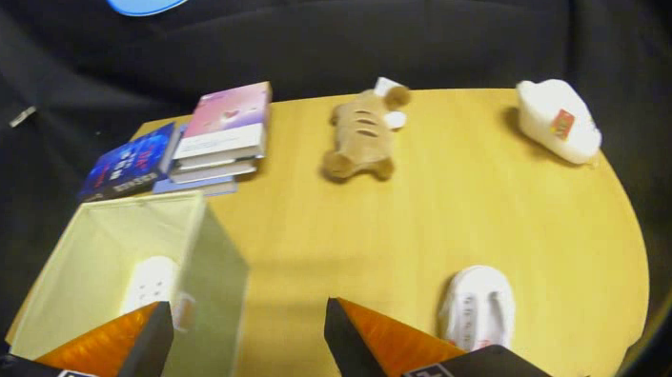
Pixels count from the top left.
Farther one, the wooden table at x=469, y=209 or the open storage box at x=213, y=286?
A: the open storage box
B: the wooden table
B
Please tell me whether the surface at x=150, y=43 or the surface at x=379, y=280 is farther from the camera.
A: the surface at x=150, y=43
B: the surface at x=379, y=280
A
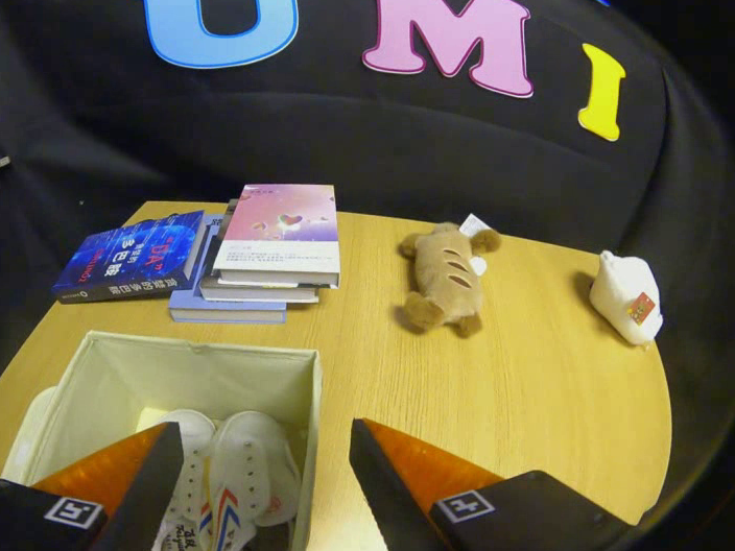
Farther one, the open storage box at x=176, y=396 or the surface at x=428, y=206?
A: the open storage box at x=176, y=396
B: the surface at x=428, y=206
B
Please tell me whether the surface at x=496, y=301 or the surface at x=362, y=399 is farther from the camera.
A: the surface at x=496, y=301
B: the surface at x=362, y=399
A
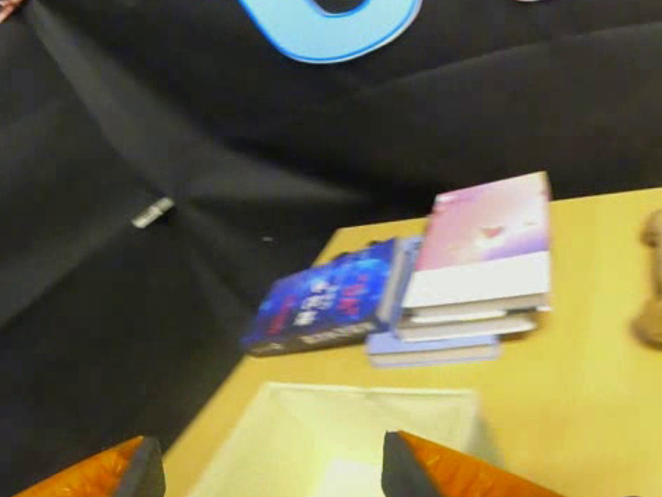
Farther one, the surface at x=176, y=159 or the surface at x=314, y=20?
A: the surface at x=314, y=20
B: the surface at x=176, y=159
B
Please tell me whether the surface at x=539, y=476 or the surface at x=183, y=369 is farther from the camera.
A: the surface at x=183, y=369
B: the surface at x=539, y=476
A
